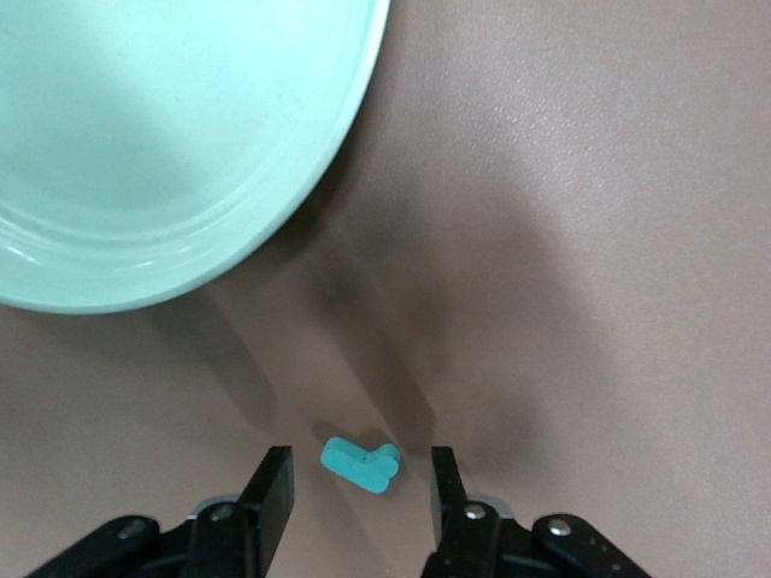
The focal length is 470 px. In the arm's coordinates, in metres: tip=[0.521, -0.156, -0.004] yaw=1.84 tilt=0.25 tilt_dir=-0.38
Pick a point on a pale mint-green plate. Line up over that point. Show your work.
Pale mint-green plate: at (170, 127)
Spot straight below the gripper: (359, 470)
Gap right in the picture ~ -0.056 m
Gap up in the picture ~ 0.116 m
Picture right, in the arm's axes = (cos(yaw), sin(yaw)) = (cos(1.84), sin(1.84)) = (-0.266, 0.964)
Picture up, in the arm's axes = (-sin(yaw), cos(yaw)) = (-0.964, -0.266)
Move = gap right * picture right + gap up * picture up = -0.056 * (-0.266, 0.964) + 0.116 * (-0.964, -0.266) = (-0.097, -0.085) m
Target = tip + move = (0.521, -0.156) + (-0.097, -0.085) = (0.424, -0.241) m
Length of the move = sqrt((-0.097)**2 + (-0.085)**2) = 0.129 m
Lined up before moving (within 0.02 m)? 0.129 >= 0.02, so no
